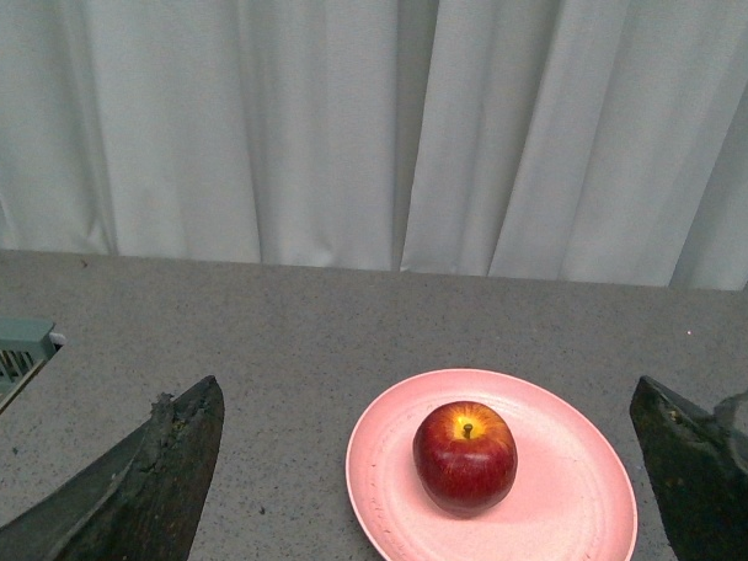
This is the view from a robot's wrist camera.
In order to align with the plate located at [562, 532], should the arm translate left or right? right
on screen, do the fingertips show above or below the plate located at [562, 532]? above
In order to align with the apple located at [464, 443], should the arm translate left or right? right
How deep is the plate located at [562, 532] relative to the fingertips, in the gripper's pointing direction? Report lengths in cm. 15.6 centimetres
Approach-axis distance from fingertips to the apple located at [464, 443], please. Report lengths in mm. 176 millimetres
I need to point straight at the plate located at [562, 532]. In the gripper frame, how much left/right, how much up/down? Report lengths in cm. 13.3 centimetres right, 27.2 centimetres down
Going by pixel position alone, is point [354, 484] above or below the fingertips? below
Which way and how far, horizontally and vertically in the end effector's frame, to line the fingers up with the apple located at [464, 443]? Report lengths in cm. 5.3 centimetres right, 19.7 centimetres down
